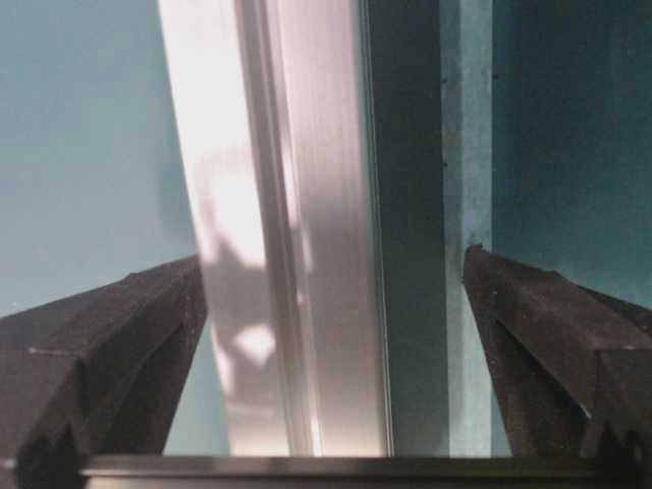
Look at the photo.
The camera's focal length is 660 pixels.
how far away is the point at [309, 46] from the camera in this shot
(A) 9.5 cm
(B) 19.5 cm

(A) 9.5 cm

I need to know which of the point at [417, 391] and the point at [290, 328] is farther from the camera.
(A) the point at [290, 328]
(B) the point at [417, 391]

(B) the point at [417, 391]

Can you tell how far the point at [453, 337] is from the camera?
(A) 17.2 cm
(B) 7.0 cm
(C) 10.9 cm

(A) 17.2 cm

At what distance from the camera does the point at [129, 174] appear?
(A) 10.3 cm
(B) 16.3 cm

(B) 16.3 cm

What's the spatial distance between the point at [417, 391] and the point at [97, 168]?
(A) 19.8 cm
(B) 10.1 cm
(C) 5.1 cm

(B) 10.1 cm

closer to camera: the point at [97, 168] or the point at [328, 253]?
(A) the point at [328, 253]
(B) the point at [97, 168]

(A) the point at [328, 253]

